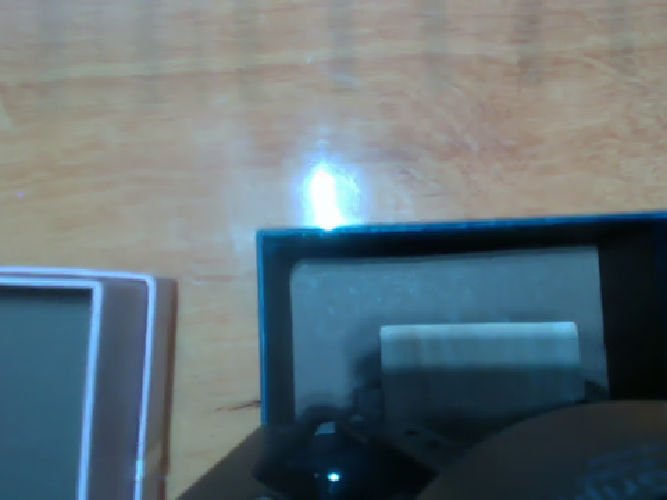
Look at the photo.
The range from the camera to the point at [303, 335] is 0.286 m.
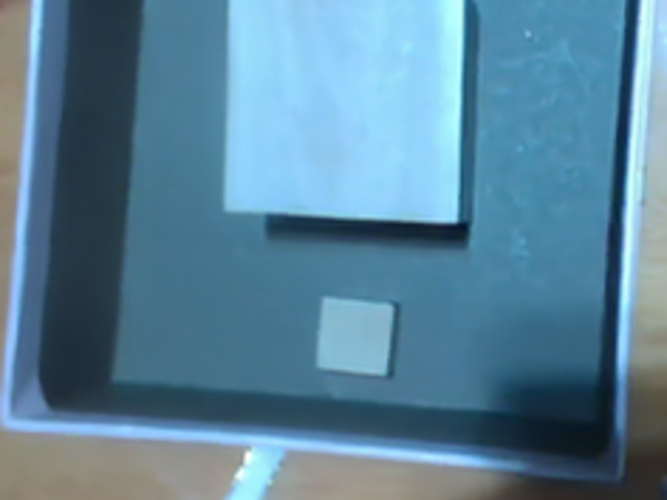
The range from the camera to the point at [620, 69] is 0.356 m.
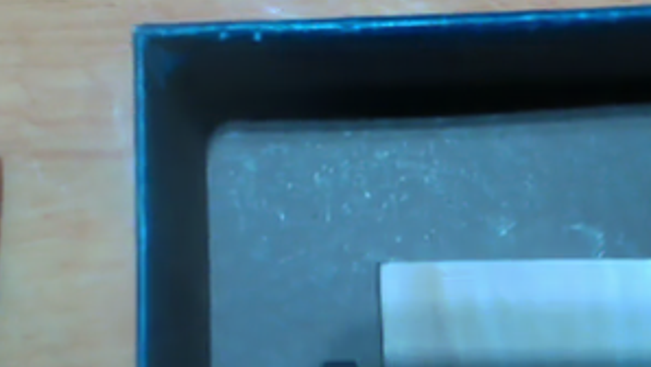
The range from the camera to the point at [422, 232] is 0.246 m.
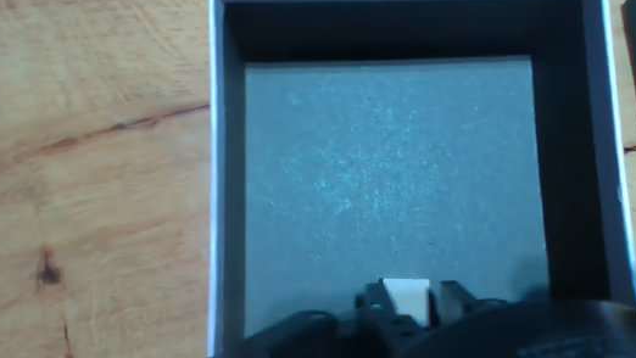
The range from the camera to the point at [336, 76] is 0.270 m.
